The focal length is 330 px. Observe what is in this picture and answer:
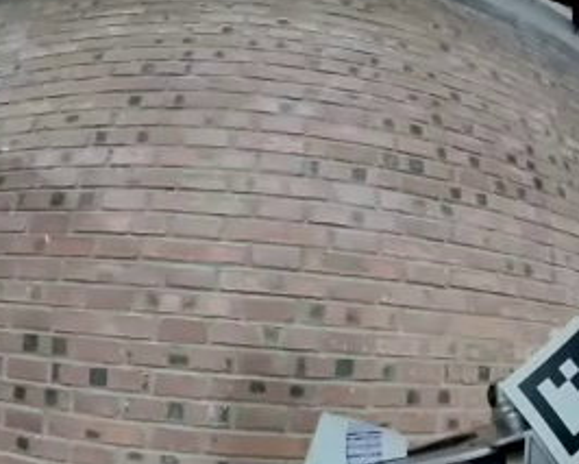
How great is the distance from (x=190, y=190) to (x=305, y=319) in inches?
15.72

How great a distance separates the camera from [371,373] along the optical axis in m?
0.679

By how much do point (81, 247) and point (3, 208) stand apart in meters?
0.272

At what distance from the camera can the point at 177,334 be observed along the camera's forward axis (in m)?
0.640

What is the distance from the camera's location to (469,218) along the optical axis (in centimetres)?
87.3

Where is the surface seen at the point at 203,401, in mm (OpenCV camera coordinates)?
(-177, 347, 597)

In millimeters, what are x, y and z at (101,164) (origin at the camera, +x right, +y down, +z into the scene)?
(-456, -188, 757)

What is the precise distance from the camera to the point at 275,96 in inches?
35.54

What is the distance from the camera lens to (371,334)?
711 millimetres

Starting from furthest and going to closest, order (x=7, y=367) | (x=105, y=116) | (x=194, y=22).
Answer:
(x=194, y=22), (x=105, y=116), (x=7, y=367)

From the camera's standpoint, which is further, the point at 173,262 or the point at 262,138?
the point at 262,138

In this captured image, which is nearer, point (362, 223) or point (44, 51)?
point (362, 223)

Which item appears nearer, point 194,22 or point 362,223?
point 362,223

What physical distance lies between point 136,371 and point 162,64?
0.834 meters

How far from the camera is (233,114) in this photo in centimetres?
86.1

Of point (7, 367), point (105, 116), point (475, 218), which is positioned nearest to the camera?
point (7, 367)

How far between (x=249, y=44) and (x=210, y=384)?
3.105 ft

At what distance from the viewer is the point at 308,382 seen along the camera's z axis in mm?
649

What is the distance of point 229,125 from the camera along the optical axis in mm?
847

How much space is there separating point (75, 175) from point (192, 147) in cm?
30.2

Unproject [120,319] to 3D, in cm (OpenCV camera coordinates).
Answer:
(-36.4, 17.5, 63.1)

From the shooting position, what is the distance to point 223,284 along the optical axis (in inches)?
27.40

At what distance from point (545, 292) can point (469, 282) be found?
0.959 ft
